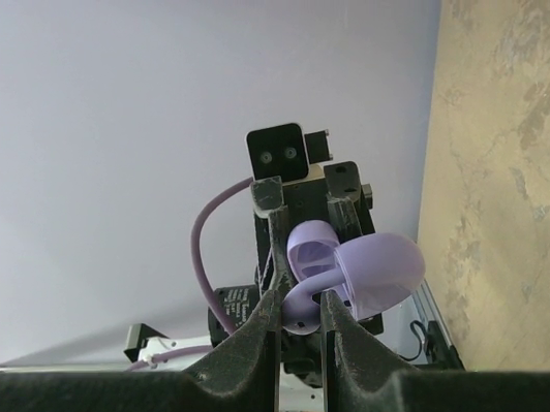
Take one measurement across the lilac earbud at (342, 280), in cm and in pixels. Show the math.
Actual size ≈ 4.8 cm
Endpoints: (294, 276), (417, 287)
Apparent size = sqrt((417 - 294)^2 + (287 - 276)^2) = 123 px
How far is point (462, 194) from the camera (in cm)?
48.4
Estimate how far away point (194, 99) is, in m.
0.626
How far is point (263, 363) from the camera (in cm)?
8.5
